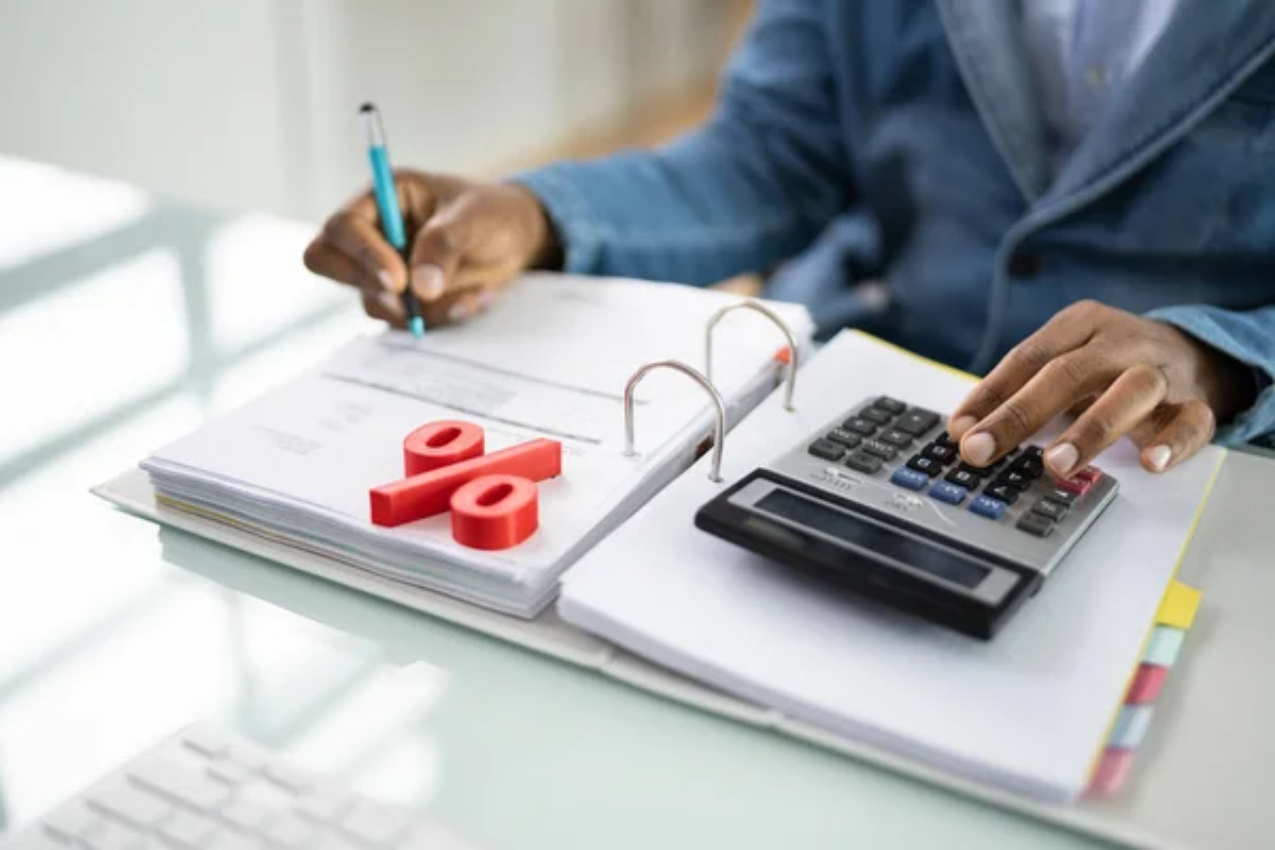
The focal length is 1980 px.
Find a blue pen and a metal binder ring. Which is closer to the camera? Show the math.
Blue pen: pixel (389, 205), depth ~ 108.5 cm
Metal binder ring: pixel (706, 387), depth ~ 88.2 cm
Comparison: 88.2 < 108.5
Answer: metal binder ring
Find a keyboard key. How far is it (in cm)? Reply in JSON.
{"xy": [181, 785], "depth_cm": 76.1}
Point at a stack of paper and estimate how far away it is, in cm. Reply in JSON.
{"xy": [494, 392], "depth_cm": 99.6}
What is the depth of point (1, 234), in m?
1.248
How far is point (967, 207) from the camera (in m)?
1.249
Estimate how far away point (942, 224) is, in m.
1.269
